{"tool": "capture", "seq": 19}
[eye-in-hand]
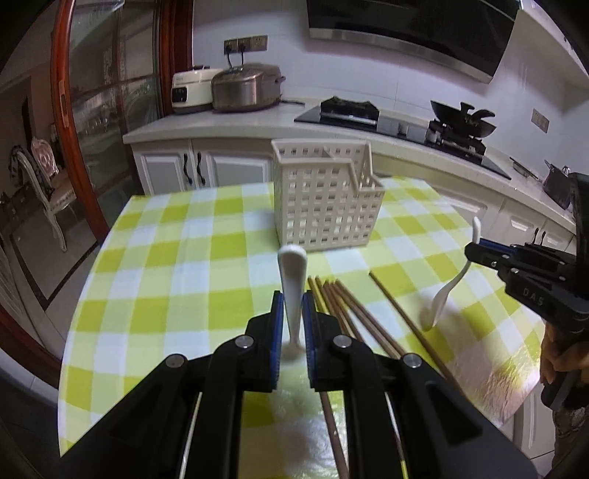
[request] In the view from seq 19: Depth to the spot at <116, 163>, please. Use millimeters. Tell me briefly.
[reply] 868 millimetres.
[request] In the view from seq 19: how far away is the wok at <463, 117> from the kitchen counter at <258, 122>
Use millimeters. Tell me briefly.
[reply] I get 720 millimetres.
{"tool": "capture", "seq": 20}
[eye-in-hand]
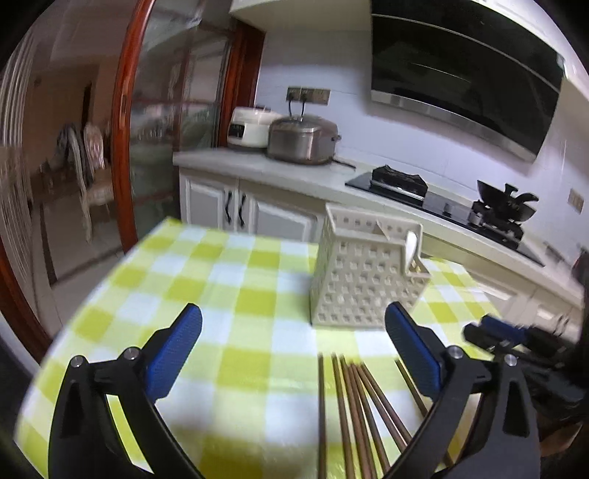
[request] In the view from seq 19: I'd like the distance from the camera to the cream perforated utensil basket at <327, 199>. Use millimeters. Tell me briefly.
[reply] Looks like 279 millimetres.
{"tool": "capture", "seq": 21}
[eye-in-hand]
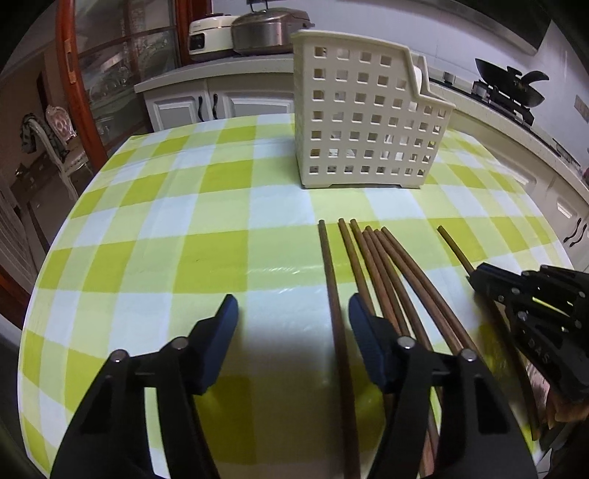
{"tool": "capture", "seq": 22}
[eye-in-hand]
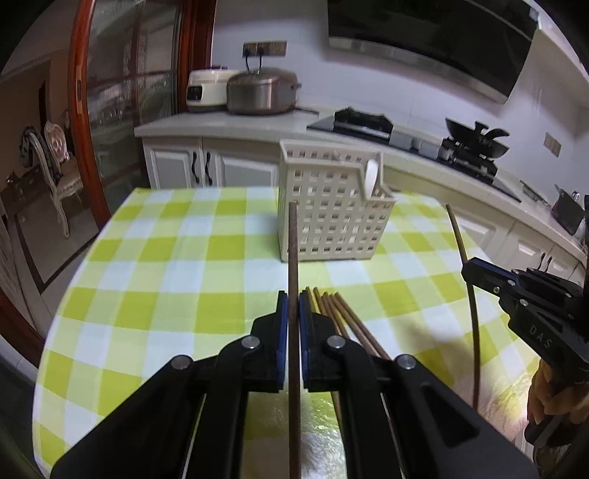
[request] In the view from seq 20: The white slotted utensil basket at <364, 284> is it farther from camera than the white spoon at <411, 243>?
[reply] No
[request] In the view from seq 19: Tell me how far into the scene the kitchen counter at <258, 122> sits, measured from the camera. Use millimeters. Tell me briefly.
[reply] The depth is 628 millimetres.
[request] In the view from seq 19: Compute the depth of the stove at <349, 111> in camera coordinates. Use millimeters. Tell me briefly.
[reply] I'd estimate 704 millimetres.
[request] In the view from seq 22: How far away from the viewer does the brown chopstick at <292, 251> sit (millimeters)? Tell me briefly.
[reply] Estimated at 149 millimetres.
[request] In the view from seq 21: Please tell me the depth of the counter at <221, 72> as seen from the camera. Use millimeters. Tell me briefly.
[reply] Estimated at 498 millimetres.
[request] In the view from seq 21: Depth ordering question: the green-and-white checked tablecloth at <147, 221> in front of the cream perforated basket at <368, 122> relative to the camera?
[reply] No
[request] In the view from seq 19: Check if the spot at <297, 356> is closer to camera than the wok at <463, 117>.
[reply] Yes
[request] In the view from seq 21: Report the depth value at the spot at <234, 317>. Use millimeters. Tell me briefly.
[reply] 115 millimetres, roughly.
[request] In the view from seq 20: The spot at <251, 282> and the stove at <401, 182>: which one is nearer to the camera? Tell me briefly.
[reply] It looks like the spot at <251, 282> is nearer.
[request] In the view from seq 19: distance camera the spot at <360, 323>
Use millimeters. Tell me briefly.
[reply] Roughly 253 millimetres from the viewpoint.
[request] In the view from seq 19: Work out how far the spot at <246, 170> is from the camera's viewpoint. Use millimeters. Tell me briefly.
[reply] It's roughly 735 millimetres from the lens.
